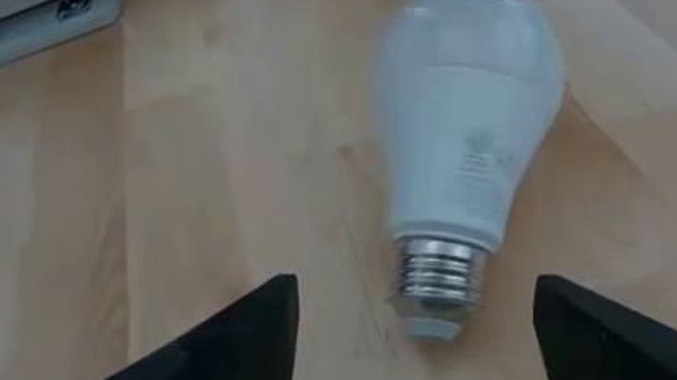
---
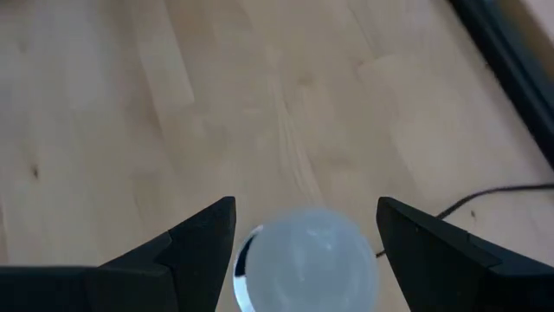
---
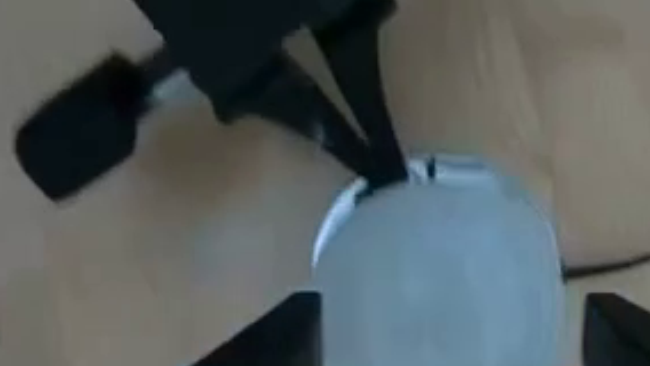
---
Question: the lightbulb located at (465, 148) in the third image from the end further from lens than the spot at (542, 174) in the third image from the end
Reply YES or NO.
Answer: NO.

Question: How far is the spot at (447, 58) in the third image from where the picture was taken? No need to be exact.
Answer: 309 millimeters.

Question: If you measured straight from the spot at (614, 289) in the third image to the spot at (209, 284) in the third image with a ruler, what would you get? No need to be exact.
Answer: 169 millimeters.

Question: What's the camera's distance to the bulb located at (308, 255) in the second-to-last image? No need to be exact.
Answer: 256 millimeters.

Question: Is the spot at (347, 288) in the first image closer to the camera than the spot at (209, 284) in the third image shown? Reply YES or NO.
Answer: YES.

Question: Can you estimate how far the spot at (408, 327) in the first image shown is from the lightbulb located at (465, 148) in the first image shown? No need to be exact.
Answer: 52 millimeters.

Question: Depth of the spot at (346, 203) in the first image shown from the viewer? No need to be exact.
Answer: 184 millimeters.

